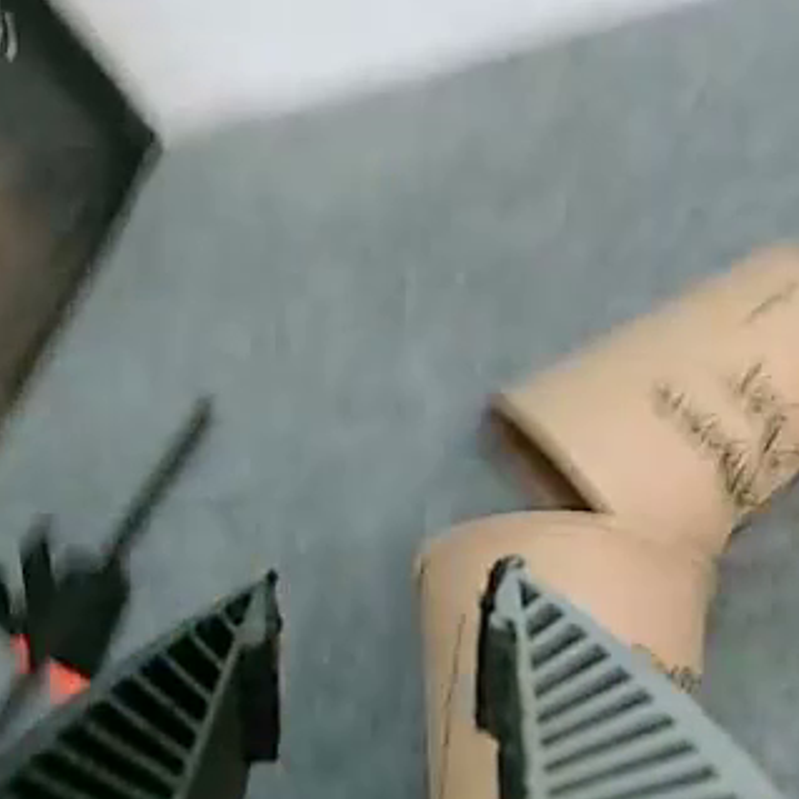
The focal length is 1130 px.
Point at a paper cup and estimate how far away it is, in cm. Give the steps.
Position in the image: (677, 422)
Edge pixels: (657, 312), (764, 501)
Size in pixels = sqrt((764 - 657)**2 + (501 - 312)**2) = 217 px
True size ~ 5.5 cm
Distance = focal length * true size / size in pixels = 1130 * 5.5 / 217 = 28.6 cm
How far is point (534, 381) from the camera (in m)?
0.29
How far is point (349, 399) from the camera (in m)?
0.42
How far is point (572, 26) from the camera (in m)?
0.50
